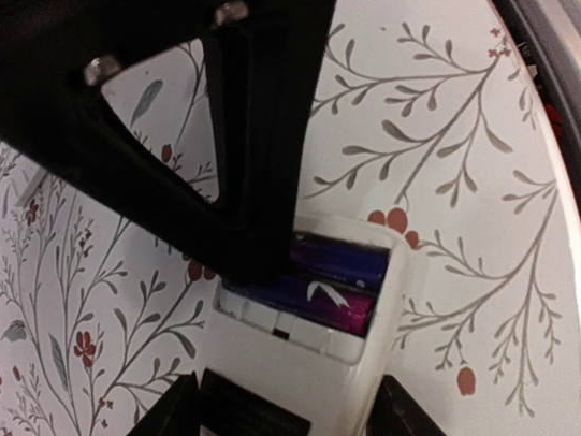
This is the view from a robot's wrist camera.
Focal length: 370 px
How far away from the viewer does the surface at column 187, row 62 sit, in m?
about 0.154 m

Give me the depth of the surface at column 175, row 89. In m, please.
about 0.152 m

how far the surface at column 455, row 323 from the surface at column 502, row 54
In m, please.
about 0.094 m

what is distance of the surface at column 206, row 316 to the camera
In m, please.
about 0.121 m

